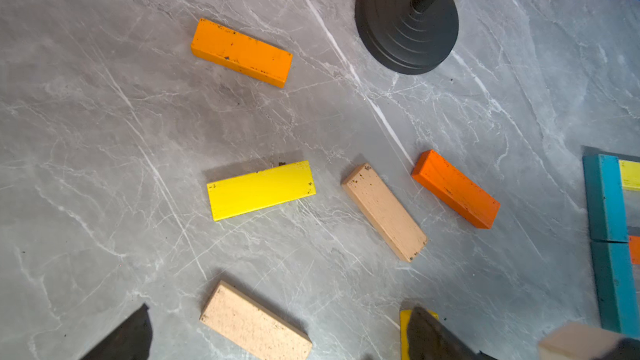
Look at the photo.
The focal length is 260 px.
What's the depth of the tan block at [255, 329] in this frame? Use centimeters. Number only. 20.4
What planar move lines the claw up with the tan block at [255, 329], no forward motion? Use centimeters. left: 2.0, then down: 10.5
